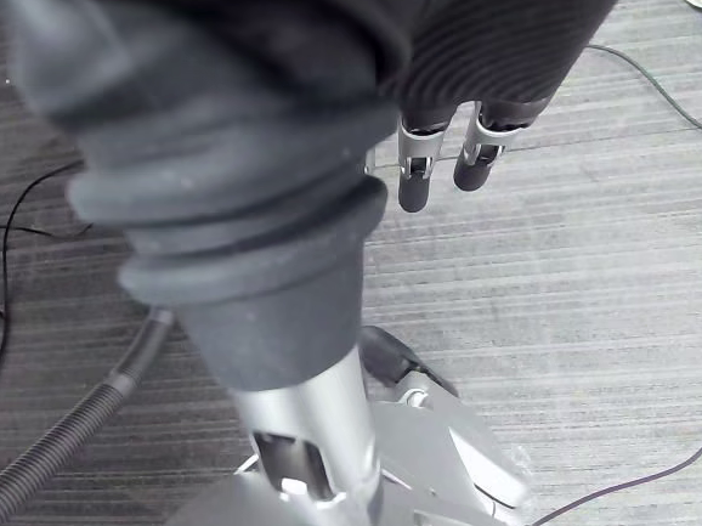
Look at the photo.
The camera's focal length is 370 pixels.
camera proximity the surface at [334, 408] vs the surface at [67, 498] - the surface at [334, 408]
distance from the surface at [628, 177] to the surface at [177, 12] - 30.2 inches
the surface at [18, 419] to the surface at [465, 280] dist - 29.6 inches
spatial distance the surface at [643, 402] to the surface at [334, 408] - 25.7 inches
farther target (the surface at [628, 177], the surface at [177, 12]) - the surface at [628, 177]
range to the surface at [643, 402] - 21.1 inches
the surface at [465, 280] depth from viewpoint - 23.3 inches
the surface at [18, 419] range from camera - 21.4 inches
